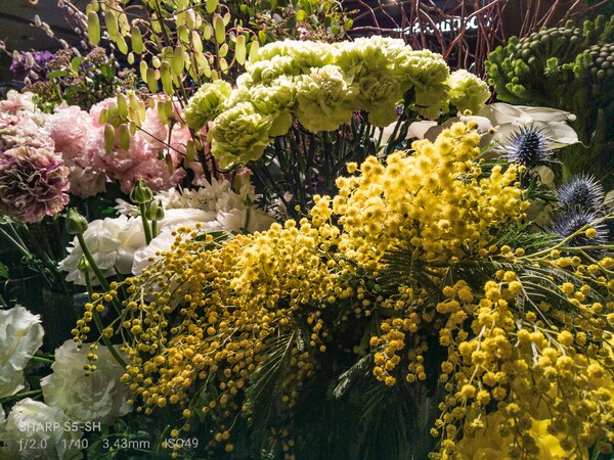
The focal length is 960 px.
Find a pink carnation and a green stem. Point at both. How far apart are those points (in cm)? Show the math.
Pink carnation: at (137, 154), depth ≈ 78.3 cm
Green stem: at (97, 271), depth ≈ 67.6 cm
Difference in the image plane ≈ 9.1 cm
Depth difference = 78.3 - 67.6 = 10.7 cm
Straight-line distance = √(difference in the image plane² + depth difference²) = √(9.1² + 10.7²) = 14.0 cm
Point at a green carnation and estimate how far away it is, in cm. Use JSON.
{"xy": [297, 53], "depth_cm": 69.3}
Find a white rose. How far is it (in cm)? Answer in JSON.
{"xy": [84, 388], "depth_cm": 69.9}
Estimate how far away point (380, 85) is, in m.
0.68
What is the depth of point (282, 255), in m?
0.59
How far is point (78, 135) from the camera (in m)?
0.78
